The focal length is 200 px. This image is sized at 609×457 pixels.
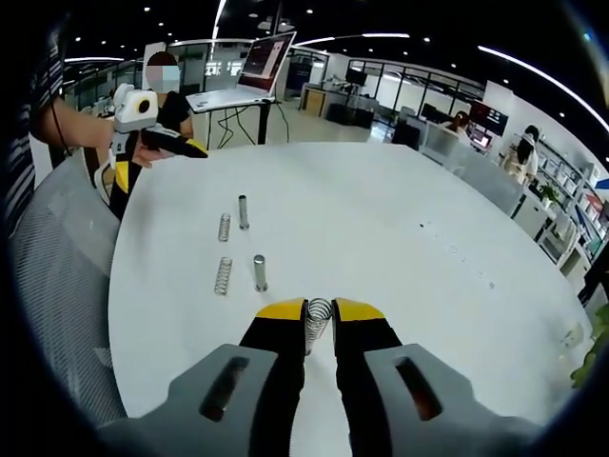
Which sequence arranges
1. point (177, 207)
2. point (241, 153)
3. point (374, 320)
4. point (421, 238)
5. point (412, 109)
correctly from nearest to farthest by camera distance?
point (374, 320), point (177, 207), point (421, 238), point (241, 153), point (412, 109)

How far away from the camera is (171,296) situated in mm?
198

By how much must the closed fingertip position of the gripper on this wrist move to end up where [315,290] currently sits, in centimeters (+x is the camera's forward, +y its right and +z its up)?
(13.4, -0.1, -3.4)

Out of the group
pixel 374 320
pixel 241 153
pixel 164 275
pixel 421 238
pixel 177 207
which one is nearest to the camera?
pixel 374 320

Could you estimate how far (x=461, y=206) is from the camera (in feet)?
2.123

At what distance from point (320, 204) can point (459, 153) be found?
0.963 meters

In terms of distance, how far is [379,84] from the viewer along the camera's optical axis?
15.503ft

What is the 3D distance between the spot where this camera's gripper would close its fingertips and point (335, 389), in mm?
121

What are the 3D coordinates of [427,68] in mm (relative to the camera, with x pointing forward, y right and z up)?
(3636, 3099, 4082)

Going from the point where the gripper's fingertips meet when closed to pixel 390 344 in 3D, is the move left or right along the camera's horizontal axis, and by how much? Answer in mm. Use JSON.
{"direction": "right", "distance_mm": 27}

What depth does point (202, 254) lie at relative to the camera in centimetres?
26.7

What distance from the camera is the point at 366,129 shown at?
459.7 cm

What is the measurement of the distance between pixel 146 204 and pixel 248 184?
9.86 inches

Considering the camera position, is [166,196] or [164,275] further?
[166,196]

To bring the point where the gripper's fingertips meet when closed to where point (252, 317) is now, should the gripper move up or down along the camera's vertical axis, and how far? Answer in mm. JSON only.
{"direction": "down", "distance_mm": 54}

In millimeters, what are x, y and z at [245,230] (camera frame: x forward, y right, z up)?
(327, -114, -20)

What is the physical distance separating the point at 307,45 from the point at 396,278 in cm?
666.5

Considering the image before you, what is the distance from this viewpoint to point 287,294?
0.247 m

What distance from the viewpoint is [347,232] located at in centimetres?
37.6

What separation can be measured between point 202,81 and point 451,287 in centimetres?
578.6

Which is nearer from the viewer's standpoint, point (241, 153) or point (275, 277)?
point (275, 277)

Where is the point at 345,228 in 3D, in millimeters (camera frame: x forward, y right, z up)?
(386, 63, -19)

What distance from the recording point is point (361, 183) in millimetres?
580

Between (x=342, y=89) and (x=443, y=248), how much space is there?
5237mm

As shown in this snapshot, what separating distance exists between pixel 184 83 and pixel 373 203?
5.666m

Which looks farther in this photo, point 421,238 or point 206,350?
point 421,238

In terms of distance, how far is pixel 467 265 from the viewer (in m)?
0.359
